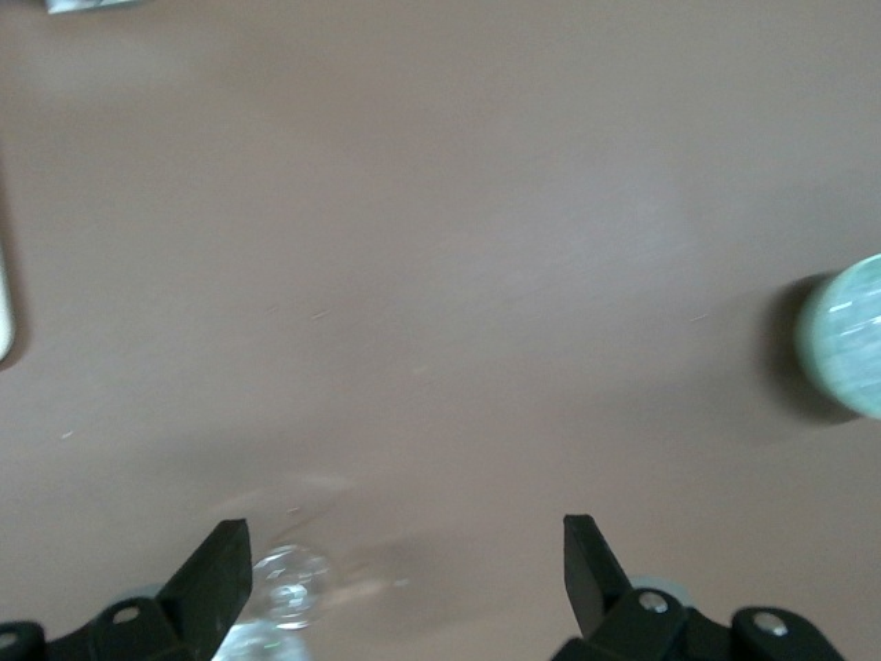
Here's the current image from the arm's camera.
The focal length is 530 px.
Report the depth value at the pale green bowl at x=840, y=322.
43.2 cm

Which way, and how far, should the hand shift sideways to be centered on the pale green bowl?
right 33.9 cm

